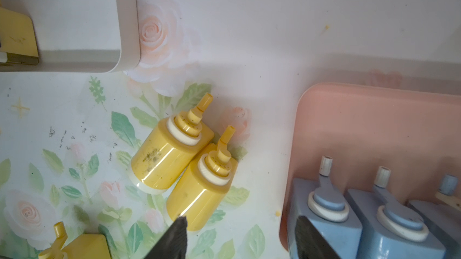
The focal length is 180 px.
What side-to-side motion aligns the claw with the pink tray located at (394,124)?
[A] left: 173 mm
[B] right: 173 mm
B
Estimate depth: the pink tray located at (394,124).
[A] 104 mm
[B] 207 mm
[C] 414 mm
B
